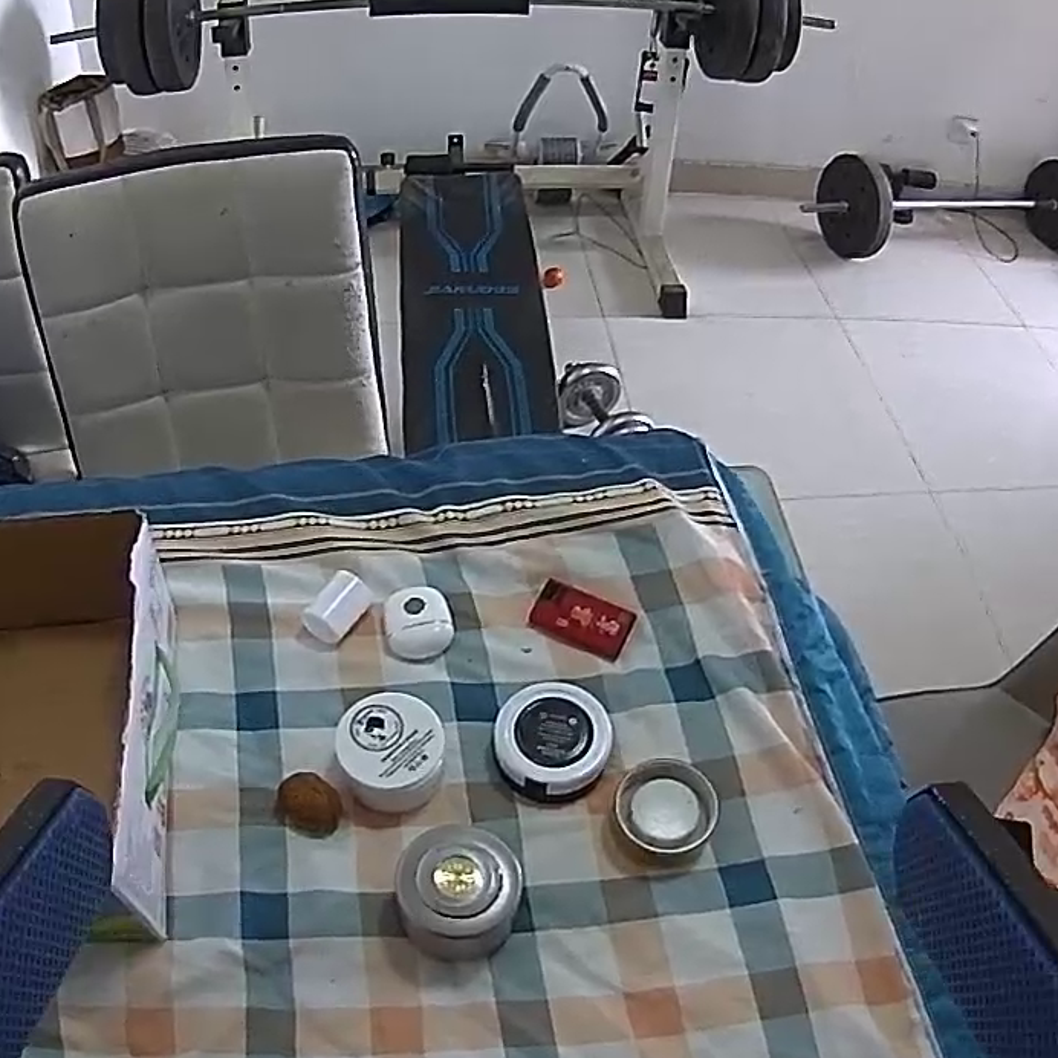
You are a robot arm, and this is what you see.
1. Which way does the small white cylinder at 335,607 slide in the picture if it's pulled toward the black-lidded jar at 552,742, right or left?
right
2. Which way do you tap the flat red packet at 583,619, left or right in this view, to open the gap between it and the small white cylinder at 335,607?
right
